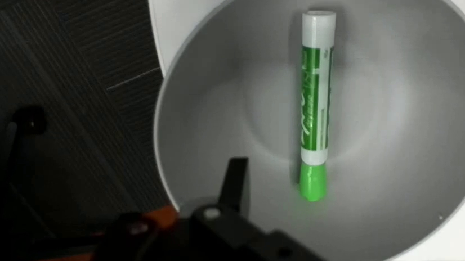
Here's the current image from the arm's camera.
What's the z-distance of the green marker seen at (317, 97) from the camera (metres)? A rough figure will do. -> Roughly 0.24 m.
